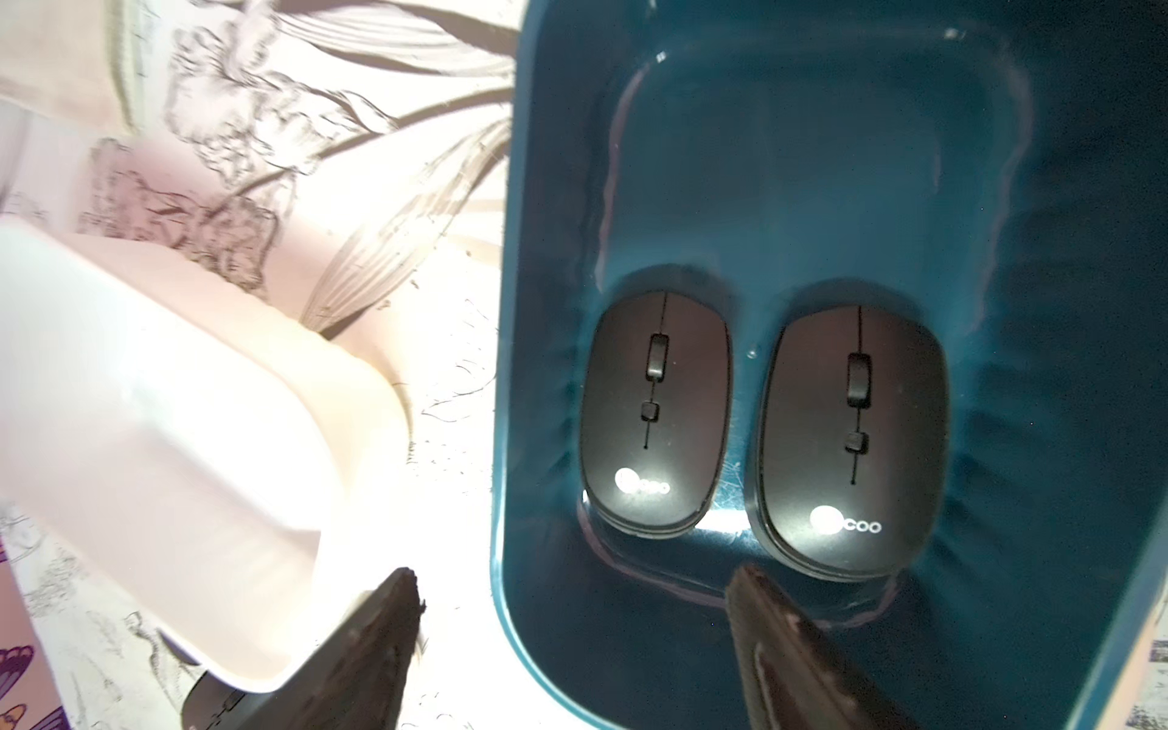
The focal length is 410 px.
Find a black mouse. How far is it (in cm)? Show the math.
Location: (659, 363)
Endpoints: (643, 535), (666, 293)
Size in the image = √((666 - 643)² + (535 - 293)²) = 243 px
True size ≈ 9.1 cm
Depth = focal length · true size / size in the image = 410 · 9.1 / 243 = 15.4 cm
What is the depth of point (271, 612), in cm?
22.9
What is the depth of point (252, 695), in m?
0.282
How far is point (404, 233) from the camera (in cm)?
20.9
